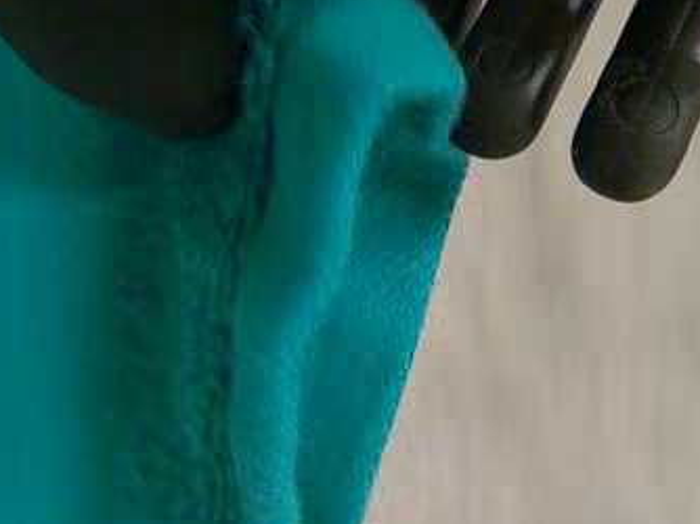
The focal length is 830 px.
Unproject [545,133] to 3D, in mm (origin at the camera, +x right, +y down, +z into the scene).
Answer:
(136, -90, 566)

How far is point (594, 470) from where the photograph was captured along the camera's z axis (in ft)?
1.880

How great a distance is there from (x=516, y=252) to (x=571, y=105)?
109 mm

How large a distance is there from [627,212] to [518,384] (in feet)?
0.464

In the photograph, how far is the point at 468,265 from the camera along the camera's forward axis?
23.34 inches

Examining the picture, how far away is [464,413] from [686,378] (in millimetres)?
153

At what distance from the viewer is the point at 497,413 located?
0.593 metres

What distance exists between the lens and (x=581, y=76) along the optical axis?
555 mm

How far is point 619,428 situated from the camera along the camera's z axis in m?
0.565

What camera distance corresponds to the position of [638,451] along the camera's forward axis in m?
0.562

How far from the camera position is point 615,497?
56.9cm

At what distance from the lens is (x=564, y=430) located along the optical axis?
22.75 inches

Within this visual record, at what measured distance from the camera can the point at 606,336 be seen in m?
0.563

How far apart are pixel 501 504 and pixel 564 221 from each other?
0.669ft

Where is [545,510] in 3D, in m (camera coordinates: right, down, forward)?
(0.136, 0.171, 0.586)

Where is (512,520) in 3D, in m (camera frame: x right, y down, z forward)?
(0.114, 0.180, 0.595)
